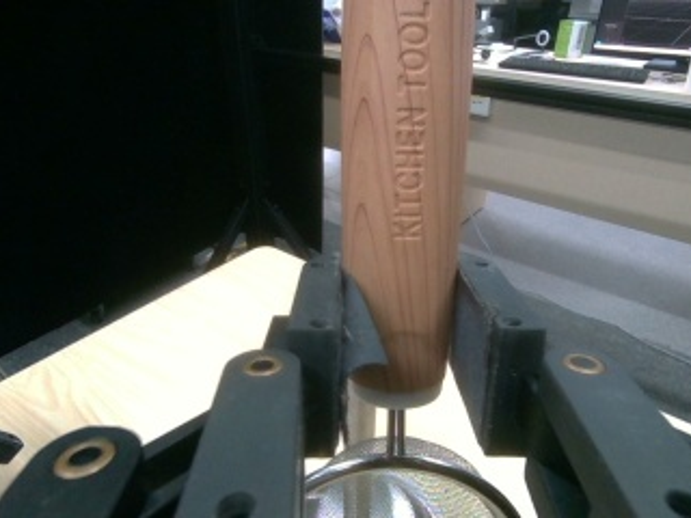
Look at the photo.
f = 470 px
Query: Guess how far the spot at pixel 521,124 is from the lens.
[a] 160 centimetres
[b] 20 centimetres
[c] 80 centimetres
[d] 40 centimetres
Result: a
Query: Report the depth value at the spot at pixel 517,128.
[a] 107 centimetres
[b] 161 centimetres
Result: b
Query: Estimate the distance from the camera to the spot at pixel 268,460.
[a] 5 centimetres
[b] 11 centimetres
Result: a
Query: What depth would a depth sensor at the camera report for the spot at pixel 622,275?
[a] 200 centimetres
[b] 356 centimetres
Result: a
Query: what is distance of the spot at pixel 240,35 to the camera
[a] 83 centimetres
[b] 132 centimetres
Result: b
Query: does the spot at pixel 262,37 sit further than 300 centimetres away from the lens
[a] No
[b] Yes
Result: a
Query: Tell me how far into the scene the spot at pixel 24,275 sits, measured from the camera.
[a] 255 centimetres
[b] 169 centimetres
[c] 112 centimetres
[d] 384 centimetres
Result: c
